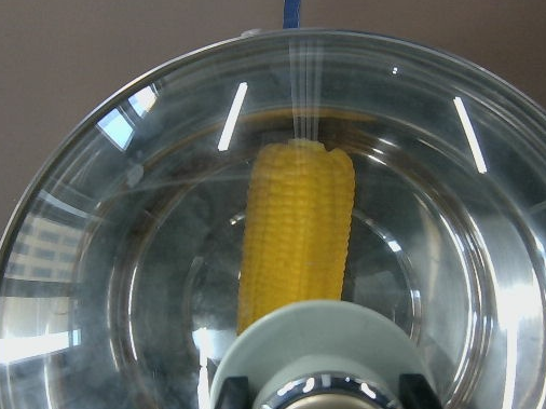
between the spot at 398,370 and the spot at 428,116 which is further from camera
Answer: The spot at 428,116 is farther.
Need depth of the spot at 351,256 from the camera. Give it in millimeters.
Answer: 290 mm or so.
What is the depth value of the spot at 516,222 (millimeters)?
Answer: Close to 210 mm.
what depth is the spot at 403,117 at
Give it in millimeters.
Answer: Looks like 209 mm.
